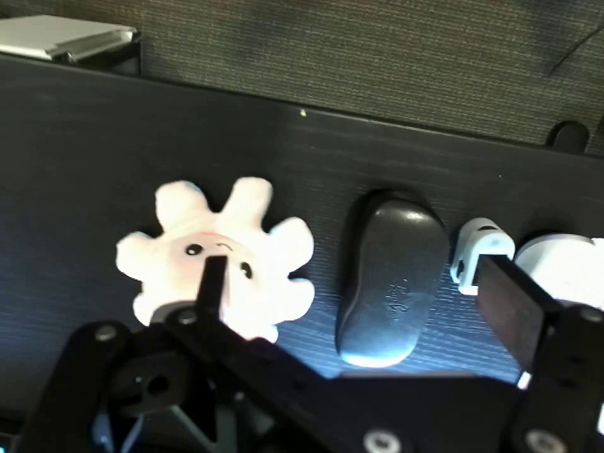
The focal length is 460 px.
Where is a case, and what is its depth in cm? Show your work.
Pixel: (396, 276)
Edges: (351, 274), (436, 289)
Size in pixels = √((436 − 351)² + (289 − 274)²) = 86 px
Real size ≈ 7.5 cm
Distance from the camera = focal length × real size / size in pixels = 460 × 7.5 / 86 = 40.1 cm
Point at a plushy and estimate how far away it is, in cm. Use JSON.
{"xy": [281, 267], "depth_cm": 39.7}
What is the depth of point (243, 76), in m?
1.05
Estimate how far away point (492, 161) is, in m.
0.38
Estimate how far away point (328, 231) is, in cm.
41.2
